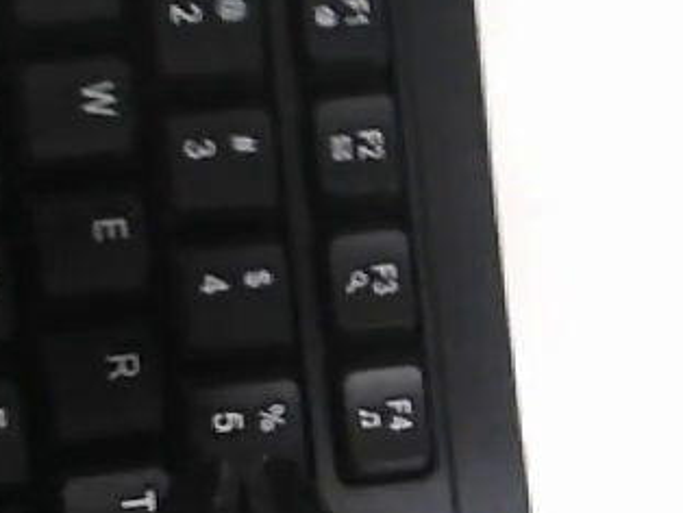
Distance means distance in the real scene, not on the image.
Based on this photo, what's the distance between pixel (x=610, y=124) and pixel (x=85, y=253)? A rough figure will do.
About 0.09 m apart.
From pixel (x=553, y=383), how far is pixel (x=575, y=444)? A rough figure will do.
0.01 m
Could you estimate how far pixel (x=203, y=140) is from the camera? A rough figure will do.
0.15 m.
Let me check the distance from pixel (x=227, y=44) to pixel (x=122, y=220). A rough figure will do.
Close to 0.03 m.
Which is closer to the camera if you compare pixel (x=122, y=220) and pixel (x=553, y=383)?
That would be pixel (x=122, y=220).
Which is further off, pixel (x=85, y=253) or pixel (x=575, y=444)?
It's pixel (x=575, y=444).
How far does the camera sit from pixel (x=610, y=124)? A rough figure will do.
0.18 m.
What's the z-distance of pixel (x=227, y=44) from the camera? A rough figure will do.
Close to 0.15 m.
